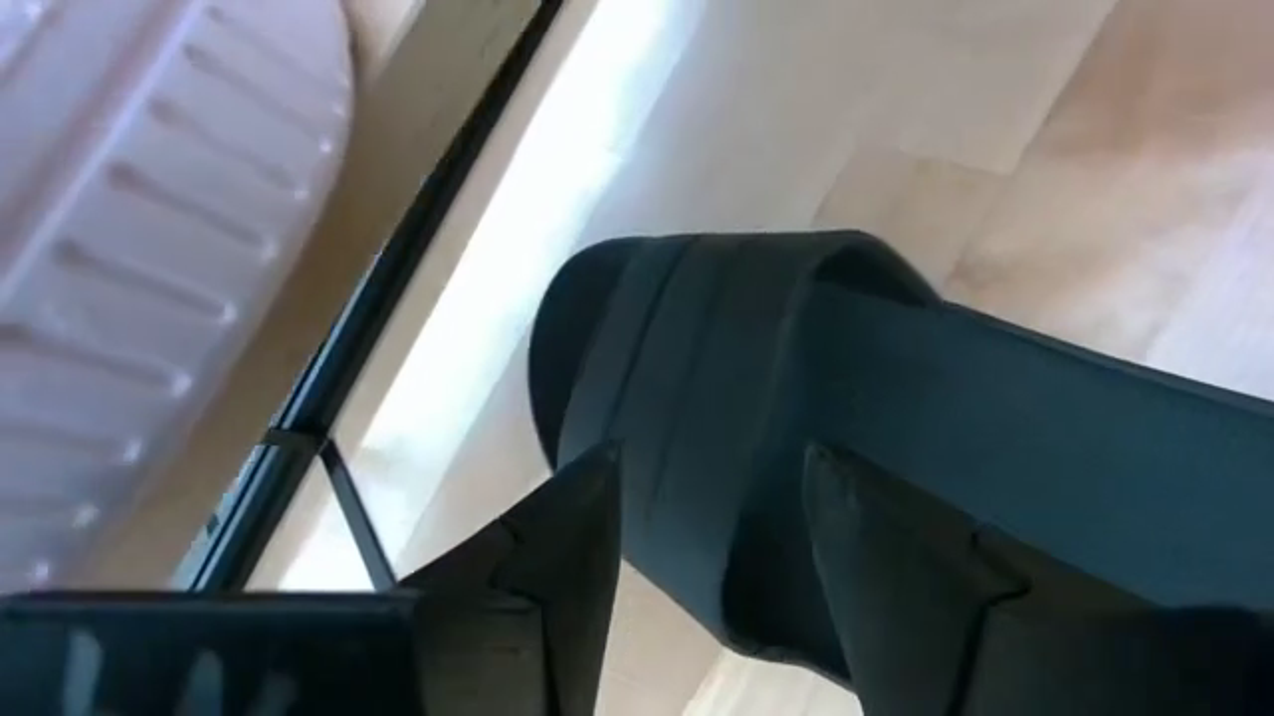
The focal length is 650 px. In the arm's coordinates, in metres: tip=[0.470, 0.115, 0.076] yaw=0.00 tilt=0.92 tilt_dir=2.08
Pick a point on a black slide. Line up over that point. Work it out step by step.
Black slide: pixel (850, 410)
Going straight down, the gripper lands at: (759, 502)
Offset right in the picture ≈ 0.012 m
Offset up in the picture ≈ 0.027 m
Picture right, in the arm's axes = (cos(yaw), sin(yaw)) = (cos(0.00), sin(0.00)) = (1.000, 0.000)
Picture up, in the arm's axes = (-sin(yaw), cos(yaw)) = (0.000, 1.000)
Move = offset right · picture right + offset up · picture up = 0.012 · (1.000, 0.000) + 0.027 · (0.000, 1.000) = (0.012, 0.027) m
Goal = tip + move = (0.470, 0.115) + (0.012, 0.027) = (0.482, 0.142) m
Length of the move = √(0.012² + 0.027²) = 0.030 m
Lined up to begin with (within 0.02 m)? 0.030 ≥ 0.02, so no
